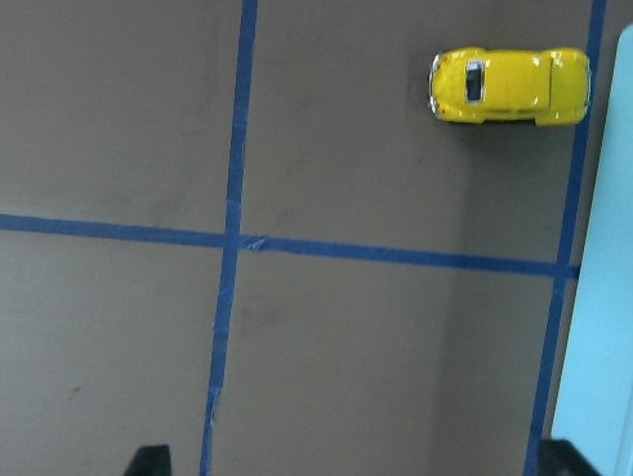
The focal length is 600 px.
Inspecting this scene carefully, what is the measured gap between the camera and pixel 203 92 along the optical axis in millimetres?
390

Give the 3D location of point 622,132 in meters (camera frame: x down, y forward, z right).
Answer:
(-0.070, 0.402, 0.203)

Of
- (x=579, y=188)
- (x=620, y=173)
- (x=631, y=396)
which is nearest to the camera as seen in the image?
(x=631, y=396)

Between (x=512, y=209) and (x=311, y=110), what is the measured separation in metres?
0.158

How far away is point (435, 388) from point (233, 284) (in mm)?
165

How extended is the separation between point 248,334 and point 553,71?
0.265 m

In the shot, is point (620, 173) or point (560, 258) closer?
point (620, 173)

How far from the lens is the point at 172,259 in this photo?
1.320 feet

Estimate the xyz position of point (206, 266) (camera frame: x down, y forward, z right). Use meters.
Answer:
(0.019, 0.406, -0.074)

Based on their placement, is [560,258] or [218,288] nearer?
[218,288]

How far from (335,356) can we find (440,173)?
0.485 feet

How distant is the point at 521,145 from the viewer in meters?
0.422

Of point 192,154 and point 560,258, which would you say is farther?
point 560,258

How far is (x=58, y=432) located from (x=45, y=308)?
0.288 feet

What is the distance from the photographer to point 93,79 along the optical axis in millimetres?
381

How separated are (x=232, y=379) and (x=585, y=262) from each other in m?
0.263

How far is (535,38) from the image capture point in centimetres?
41.3

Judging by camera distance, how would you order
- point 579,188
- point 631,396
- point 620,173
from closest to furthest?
point 631,396
point 620,173
point 579,188

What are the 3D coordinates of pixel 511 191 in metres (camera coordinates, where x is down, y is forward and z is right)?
(-0.033, 0.425, 0.137)

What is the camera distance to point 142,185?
39.3 cm

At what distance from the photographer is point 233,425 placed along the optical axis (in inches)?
16.67

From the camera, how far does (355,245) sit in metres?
0.416

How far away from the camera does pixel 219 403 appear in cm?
42.0
